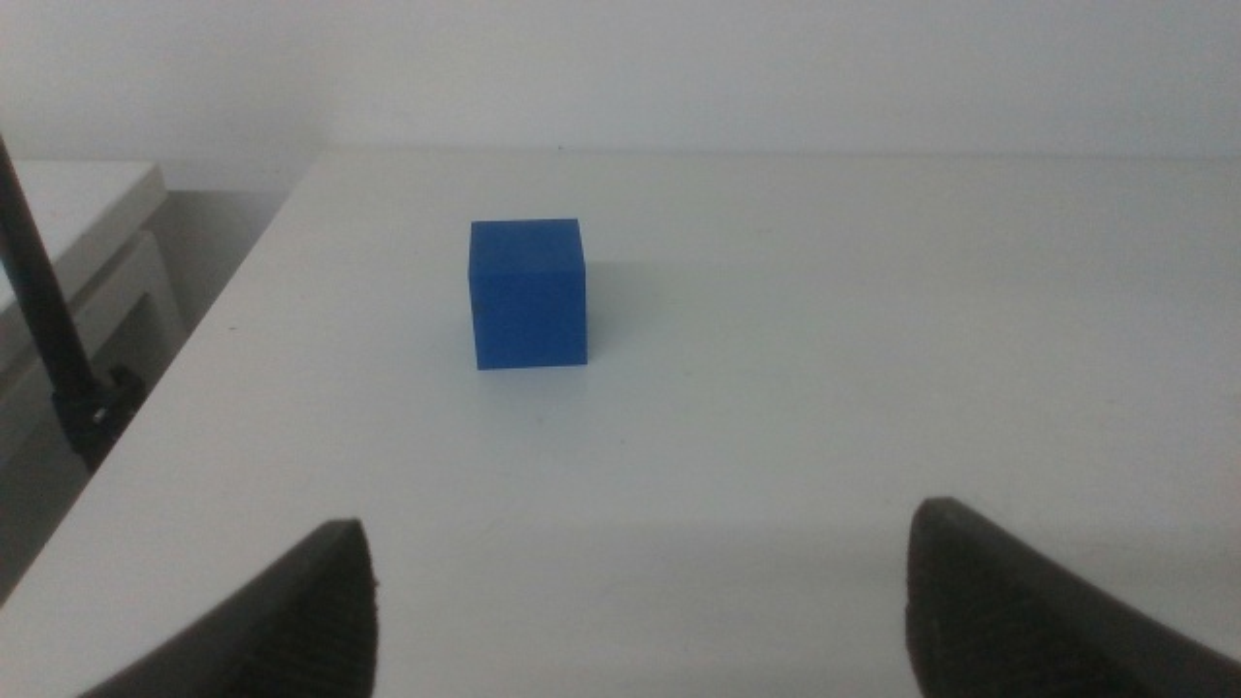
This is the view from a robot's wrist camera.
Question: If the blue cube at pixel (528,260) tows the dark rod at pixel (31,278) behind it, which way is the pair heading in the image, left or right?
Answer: right

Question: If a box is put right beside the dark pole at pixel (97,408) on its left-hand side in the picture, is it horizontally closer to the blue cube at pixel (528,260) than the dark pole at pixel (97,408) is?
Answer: no

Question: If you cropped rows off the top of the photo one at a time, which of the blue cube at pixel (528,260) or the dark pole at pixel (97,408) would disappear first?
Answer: the blue cube

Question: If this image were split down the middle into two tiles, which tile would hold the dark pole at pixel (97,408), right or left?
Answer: left

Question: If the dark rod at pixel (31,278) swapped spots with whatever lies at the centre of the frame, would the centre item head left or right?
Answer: left

